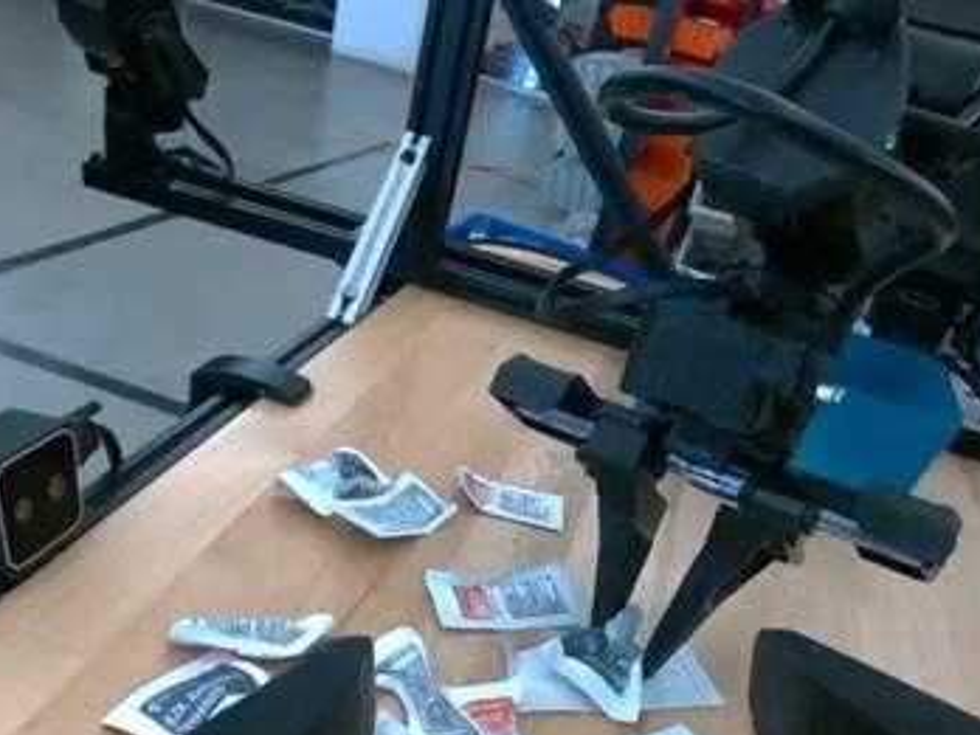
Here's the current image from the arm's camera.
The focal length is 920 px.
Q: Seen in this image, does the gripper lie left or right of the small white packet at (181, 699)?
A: right
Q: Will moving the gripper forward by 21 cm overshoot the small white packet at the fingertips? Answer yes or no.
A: yes
